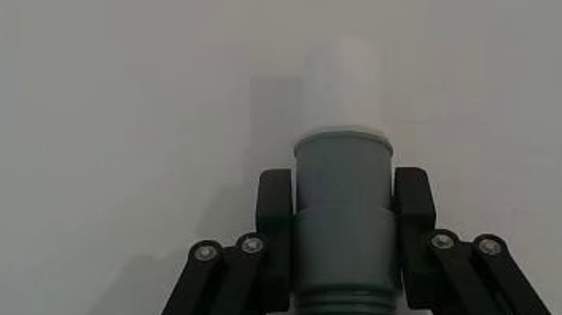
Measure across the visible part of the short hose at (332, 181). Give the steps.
Real size ≈ 2.4 cm
Opposite edges: (295, 182), (391, 180)
Apparent size = √((391 − 295)² + (182 − 180)²) = 96 px
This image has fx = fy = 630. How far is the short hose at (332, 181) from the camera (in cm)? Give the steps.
Distance from the camera = focal length × real size ÷ apparent size = 630 × 2.4 ÷ 96 = 15.8 cm
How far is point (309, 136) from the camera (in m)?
0.163
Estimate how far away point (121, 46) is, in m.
0.212
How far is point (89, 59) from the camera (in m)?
0.209
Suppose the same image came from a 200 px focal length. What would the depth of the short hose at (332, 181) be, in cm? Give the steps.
Distance from the camera = focal length × real size ÷ apparent size = 200 × 2.4 ÷ 96 = 5.0 cm
